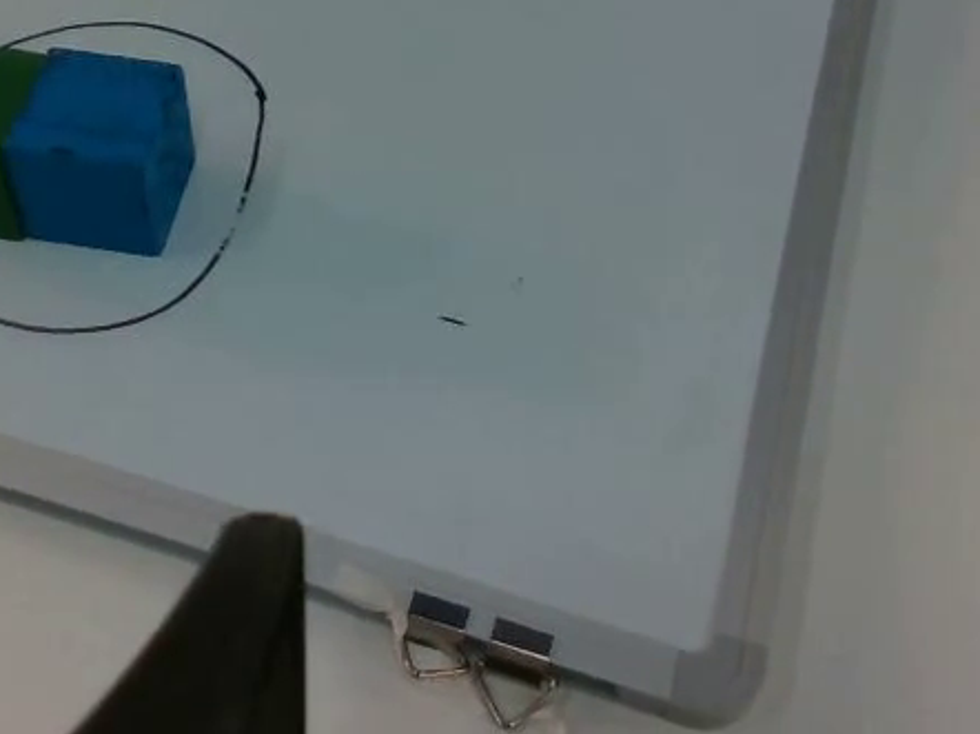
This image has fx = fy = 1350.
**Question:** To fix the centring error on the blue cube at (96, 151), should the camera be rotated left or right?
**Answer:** left

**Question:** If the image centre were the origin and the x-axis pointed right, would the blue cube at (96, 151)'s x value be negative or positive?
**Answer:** negative

